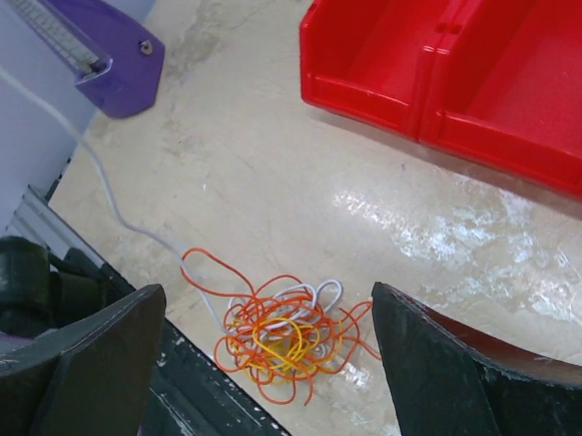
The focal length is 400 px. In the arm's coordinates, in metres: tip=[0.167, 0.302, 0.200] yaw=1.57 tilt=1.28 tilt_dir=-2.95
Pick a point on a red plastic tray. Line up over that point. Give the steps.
Red plastic tray: pixel (476, 78)
Going straight down, the gripper lands at: (397, 341)
Error right in the image ≈ 0.086 m
Error up in the image ≈ 0.184 m
Image right, in the arm's axes = (cos(yaw), sin(yaw)) = (cos(1.57), sin(1.57)) = (0.001, 1.000)
Image up, in the arm's axes = (-sin(yaw), cos(yaw)) = (-1.000, 0.001)
Move = error right × image right + error up × image up = 0.086 × (0.001, 1.000) + 0.184 × (-1.000, 0.001) = (-0.184, 0.086) m
New position = tip + move = (0.167, 0.302) + (-0.184, 0.086) = (-0.017, 0.388) m
Distance to move = √((-0.184)² + 0.086²) = 0.203 m
Lined up already (within 0.02 m)? 0.203 ≥ 0.02, so no
